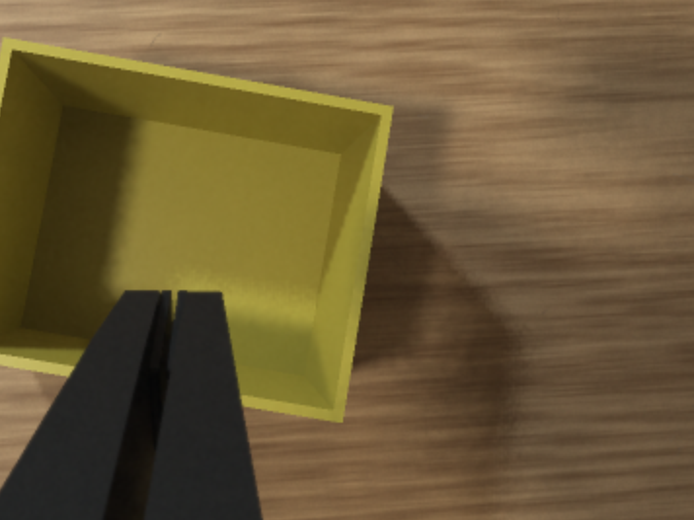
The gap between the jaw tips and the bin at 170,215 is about 16.1 cm.
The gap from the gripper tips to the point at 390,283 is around 17.3 cm.
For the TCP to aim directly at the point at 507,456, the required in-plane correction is 9.3 cm to the right and 13.7 cm down.
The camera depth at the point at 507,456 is 27.2 cm.
